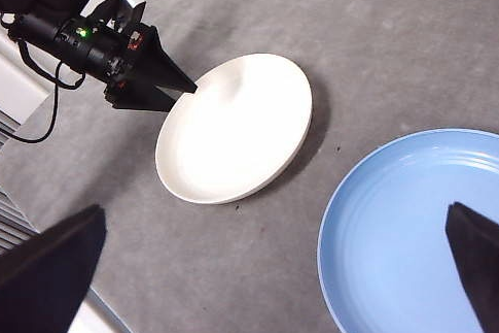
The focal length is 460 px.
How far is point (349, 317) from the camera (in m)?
0.356
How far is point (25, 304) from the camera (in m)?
0.090
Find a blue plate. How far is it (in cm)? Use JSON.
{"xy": [396, 299], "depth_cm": 35.7}
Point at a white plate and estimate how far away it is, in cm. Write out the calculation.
Location: (229, 136)
Endpoints: (170, 191), (299, 69)
Size in the image = √((299 - 170)² + (191 - 69)²) = 178 px
Real size ≈ 19.4 cm
Distance = focal length · real size / size in the image = 460 · 19.4 / 178 = 50.1 cm
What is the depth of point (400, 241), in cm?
37.8
